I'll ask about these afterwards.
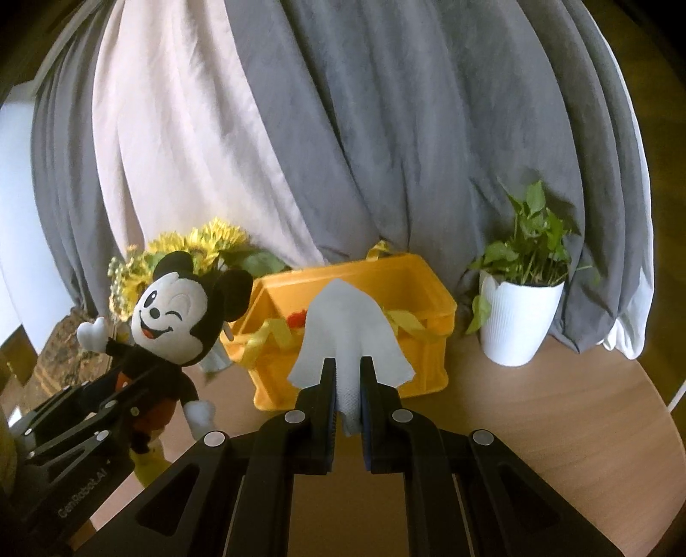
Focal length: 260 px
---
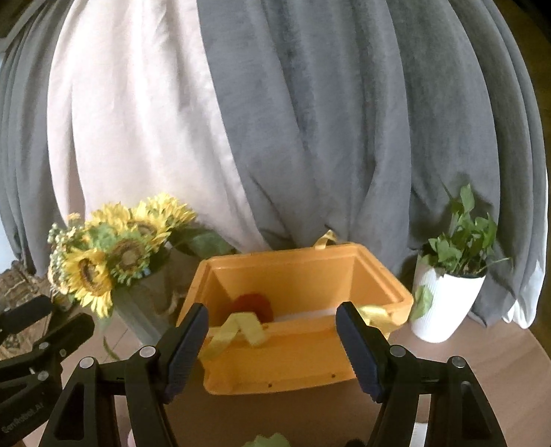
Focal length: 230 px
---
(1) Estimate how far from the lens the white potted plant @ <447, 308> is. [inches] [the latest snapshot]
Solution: 10.6 in
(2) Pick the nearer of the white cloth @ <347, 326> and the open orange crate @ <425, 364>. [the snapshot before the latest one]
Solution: the white cloth
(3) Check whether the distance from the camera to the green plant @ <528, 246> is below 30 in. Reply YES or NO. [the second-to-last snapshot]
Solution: YES
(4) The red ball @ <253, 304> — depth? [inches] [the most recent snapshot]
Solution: 14.4 in
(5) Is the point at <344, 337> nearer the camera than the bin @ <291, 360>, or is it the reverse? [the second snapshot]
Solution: the point at <344, 337>
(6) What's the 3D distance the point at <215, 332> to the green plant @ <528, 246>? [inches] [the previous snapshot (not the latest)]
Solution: 14.1 in
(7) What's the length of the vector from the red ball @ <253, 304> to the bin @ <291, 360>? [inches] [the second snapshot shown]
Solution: 5.3 in
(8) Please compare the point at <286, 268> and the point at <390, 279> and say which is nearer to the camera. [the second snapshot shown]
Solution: the point at <390, 279>
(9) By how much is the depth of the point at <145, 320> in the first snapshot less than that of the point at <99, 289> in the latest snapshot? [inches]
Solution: 4.0 in
